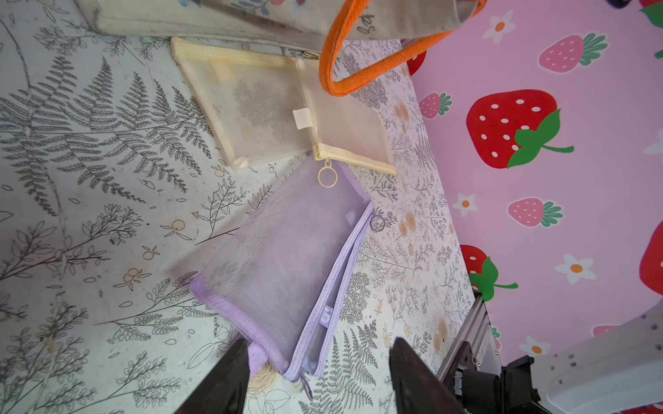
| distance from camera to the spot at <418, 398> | 6.7cm |
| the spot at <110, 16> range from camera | 17.0cm |
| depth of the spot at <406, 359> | 7.9cm |
